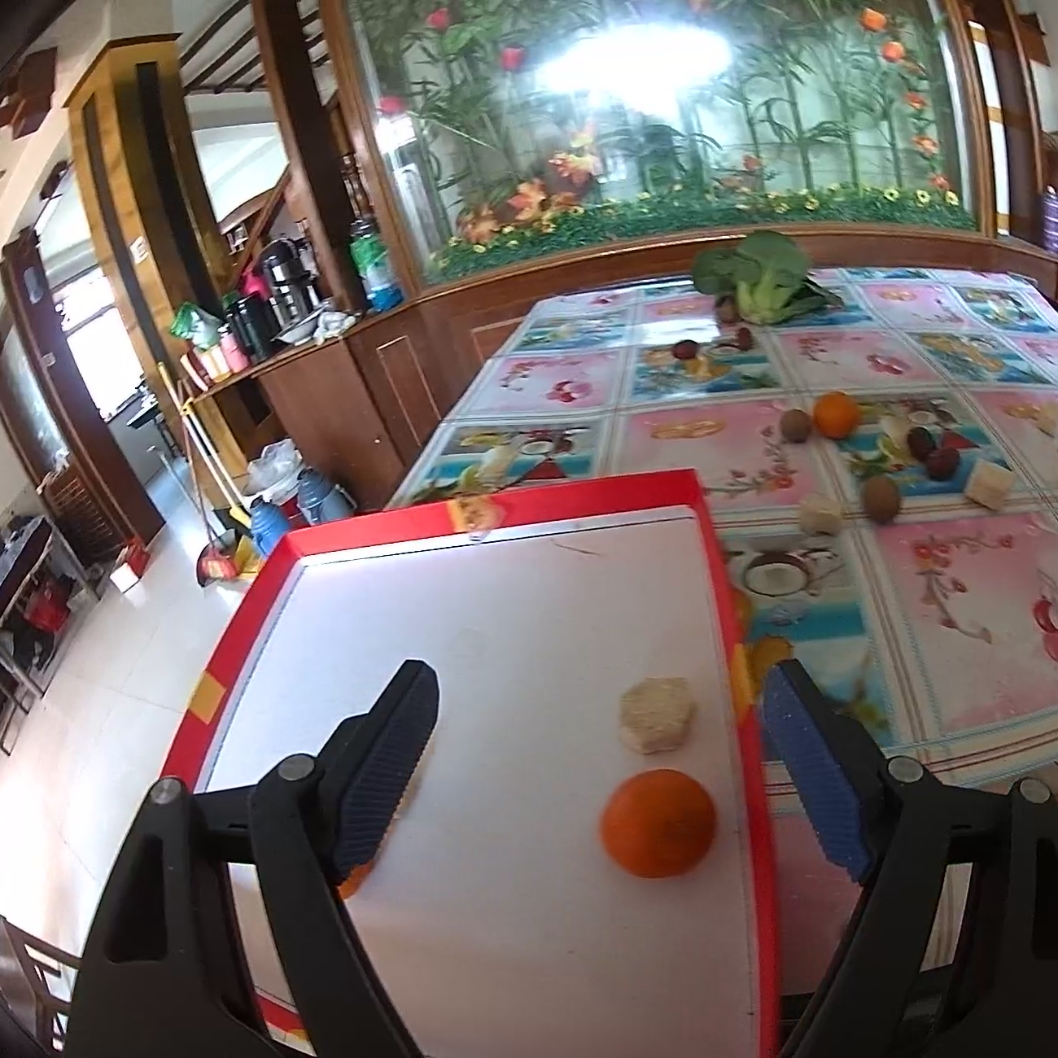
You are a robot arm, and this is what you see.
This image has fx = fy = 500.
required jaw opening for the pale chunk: 0.025 m
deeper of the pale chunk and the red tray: The red tray
